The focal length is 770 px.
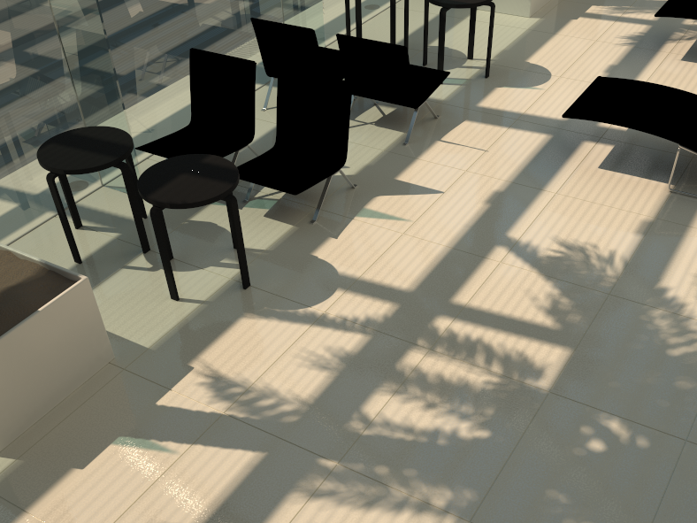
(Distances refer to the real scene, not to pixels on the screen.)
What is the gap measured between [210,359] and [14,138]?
98.2 inches

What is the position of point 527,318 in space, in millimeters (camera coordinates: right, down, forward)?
(1217, 383, 5253)

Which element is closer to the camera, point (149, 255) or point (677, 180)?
point (149, 255)

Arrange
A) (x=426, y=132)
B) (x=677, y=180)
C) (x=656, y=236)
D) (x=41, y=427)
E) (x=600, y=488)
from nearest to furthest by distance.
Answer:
(x=600, y=488) < (x=41, y=427) < (x=656, y=236) < (x=677, y=180) < (x=426, y=132)

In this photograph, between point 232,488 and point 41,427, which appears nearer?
point 232,488

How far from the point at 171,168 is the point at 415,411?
242 cm

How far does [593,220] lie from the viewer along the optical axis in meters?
6.23

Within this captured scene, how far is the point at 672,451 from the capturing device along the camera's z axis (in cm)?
421

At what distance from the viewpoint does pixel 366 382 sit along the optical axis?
4.78 m

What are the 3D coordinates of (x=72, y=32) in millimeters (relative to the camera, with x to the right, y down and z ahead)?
(-2051, -1669, 6189)

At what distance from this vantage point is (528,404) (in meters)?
4.57

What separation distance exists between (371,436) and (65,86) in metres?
3.90

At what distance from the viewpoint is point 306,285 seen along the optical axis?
5.67 m

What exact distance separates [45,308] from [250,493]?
1.61 meters

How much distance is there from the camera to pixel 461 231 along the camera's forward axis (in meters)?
6.18

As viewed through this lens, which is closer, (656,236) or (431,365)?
(431,365)

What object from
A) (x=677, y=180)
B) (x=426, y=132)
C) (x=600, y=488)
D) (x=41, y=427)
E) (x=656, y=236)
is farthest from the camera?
(x=426, y=132)

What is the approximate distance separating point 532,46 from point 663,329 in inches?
198

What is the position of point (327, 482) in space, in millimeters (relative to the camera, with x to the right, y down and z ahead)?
(-116, 1209, 4122)

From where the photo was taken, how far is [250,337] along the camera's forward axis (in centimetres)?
520

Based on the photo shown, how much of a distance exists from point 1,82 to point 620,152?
16.7 ft

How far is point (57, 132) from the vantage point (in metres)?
6.46

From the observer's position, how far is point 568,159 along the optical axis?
7062 millimetres
